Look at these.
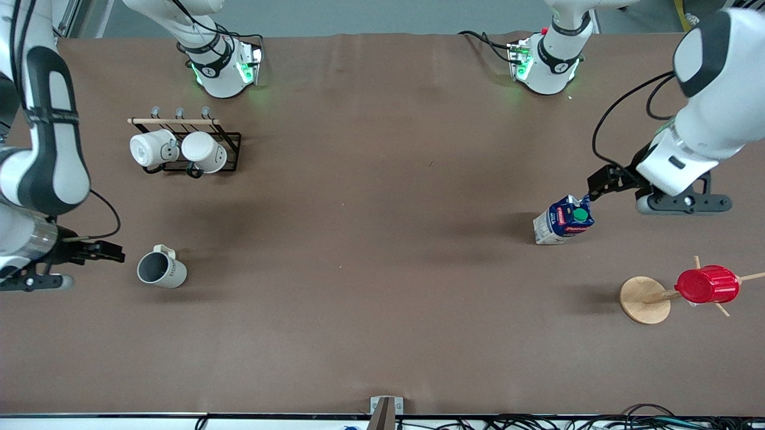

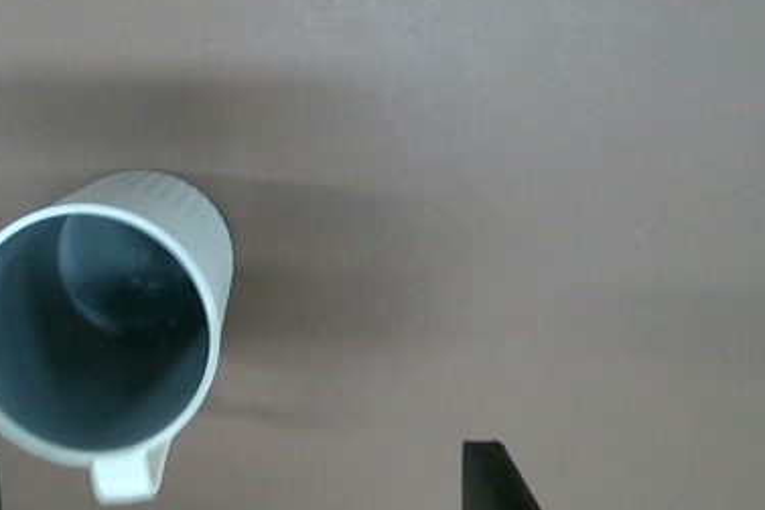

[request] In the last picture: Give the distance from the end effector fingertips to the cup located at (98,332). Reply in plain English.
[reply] The cup located at (98,332) lies roughly 17.7 centimetres from the fingertips.
